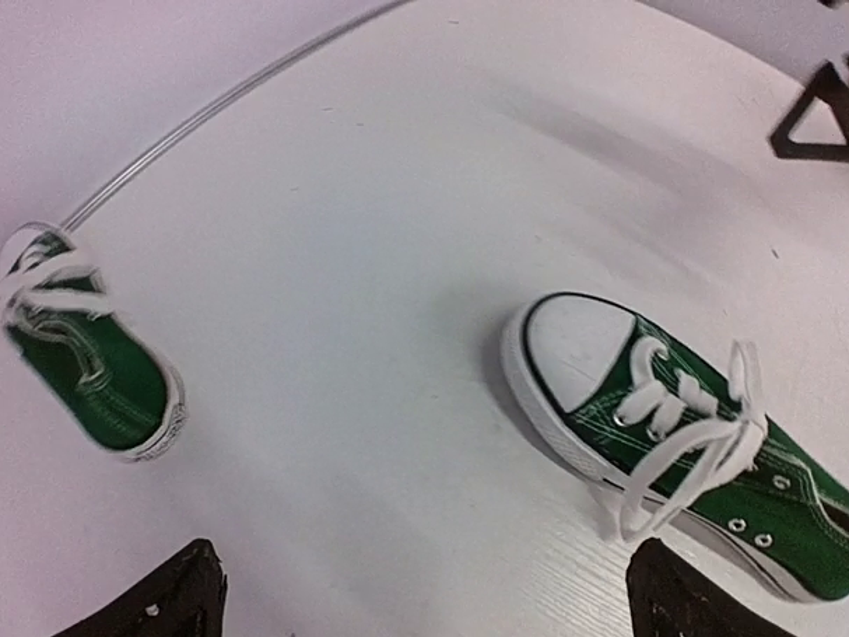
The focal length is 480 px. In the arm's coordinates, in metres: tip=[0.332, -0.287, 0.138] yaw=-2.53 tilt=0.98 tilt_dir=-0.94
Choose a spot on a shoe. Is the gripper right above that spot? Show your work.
Shoe: pixel (620, 398)
Going straight down, the gripper lands at: (440, 576)
Error right in the picture ≈ 0.085 m
Error up in the picture ≈ 0.075 m
Picture right, in the arm's axes = (cos(yaw), sin(yaw)) = (cos(-2.53), sin(-2.53)) = (-0.819, -0.574)
Picture up, in the arm's axes = (-sin(yaw), cos(yaw)) = (0.574, -0.819)
Move = error right × picture right + error up × picture up = 0.085 × (-0.819, -0.574) + 0.075 × (0.574, -0.819) = (-0.027, -0.110) m
Target = tip + move = (0.332, -0.287) + (-0.027, -0.110) = (0.305, -0.397) m
Length of the move = √((-0.027)² + (-0.110)²) = 0.113 m
Lined up (within 0.02 m)? 0.113 ≥ 0.02, so no
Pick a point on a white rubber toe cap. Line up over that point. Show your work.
White rubber toe cap: pixel (576, 335)
Going straight down, the gripper lands at: (440, 576)
Error right in the picture ≈ 0.068 m
Error up in the picture ≈ 0.110 m
Picture right, in the arm's axes = (cos(yaw), sin(yaw)) = (cos(-2.53), sin(-2.53)) = (-0.819, -0.574)
Picture up, in the arm's axes = (-sin(yaw), cos(yaw)) = (0.574, -0.819)
Move = error right × picture right + error up × picture up = 0.068 × (-0.819, -0.574) + 0.110 × (0.574, -0.819) = (0.007, -0.129) m
Target = tip + move = (0.332, -0.287) + (0.007, -0.129) = (0.339, -0.416) m
Length of the move = √(0.007² + (-0.129)²) = 0.129 m
Lined up already (within 0.02 m)? 0.129 ≥ 0.02, so no
